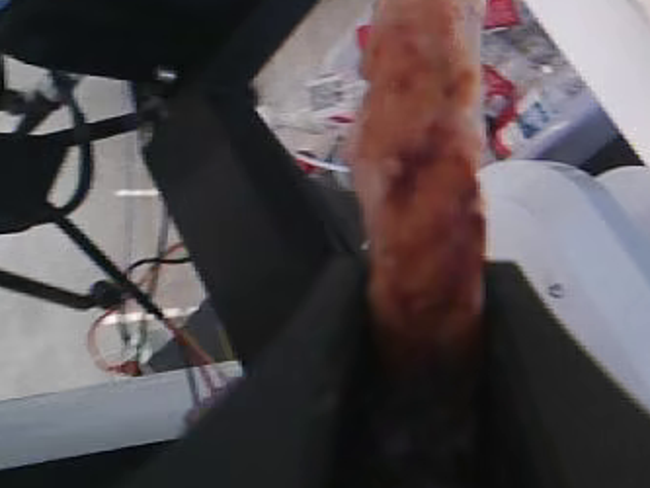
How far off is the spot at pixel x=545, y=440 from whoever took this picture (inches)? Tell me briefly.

The camera is separated from the spot at pixel x=545, y=440 by 3.1in.

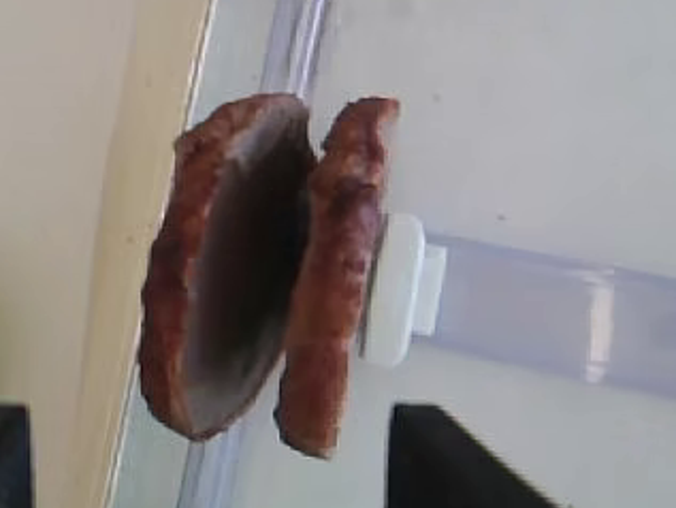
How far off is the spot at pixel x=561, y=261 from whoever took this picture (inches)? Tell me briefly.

The camera is separated from the spot at pixel x=561, y=261 by 12.3in.

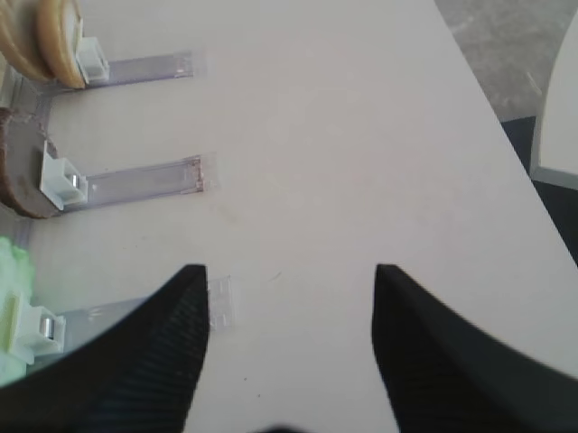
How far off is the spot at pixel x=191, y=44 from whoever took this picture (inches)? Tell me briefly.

The camera is separated from the spot at pixel x=191, y=44 by 19.6in.

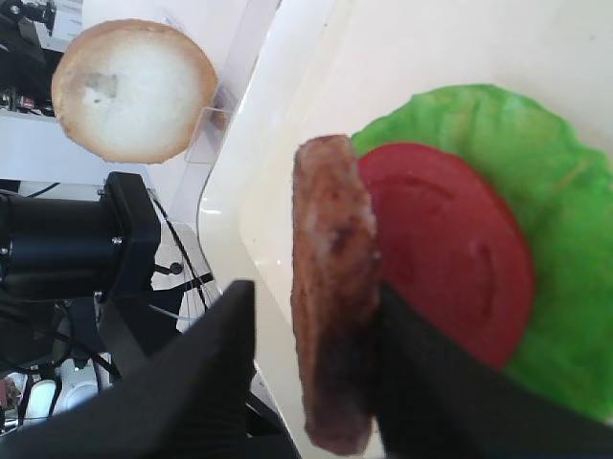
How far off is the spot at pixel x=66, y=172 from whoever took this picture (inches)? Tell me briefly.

The camera is separated from the spot at pixel x=66, y=172 by 37.8in.

